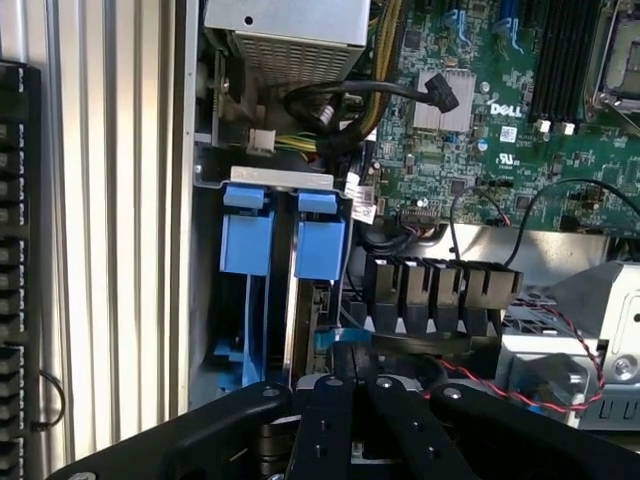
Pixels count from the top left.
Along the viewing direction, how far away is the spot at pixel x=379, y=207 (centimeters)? Close to 31.6 cm.
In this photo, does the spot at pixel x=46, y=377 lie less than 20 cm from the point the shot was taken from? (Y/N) N.
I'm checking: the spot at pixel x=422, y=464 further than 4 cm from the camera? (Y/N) Y.
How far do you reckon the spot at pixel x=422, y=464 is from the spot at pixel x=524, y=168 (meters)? roughly 0.314 m
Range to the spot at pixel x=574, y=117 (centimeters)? Estimated at 30.6 cm.
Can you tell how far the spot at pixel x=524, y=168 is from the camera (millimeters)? It's 324 mm away.
